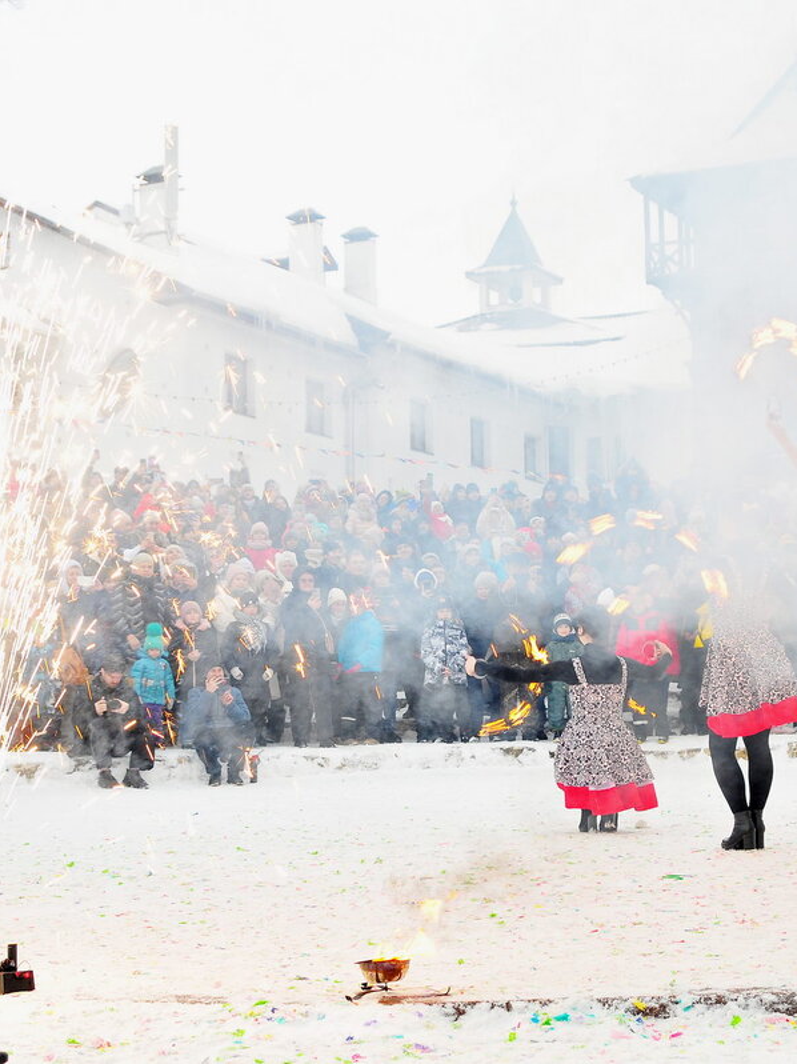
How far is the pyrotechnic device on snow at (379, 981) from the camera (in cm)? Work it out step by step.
Edge pixels: (348, 999), (410, 960)
Actual size ≈ 24.2 cm
Apparent size = √((410 - 348)² + (999 - 960)²) = 73 px
Focal length ≈ 1440 px
Depth = focal length × actual size / apparent size = 1440 × 24.2 / 73 = 477.4 cm
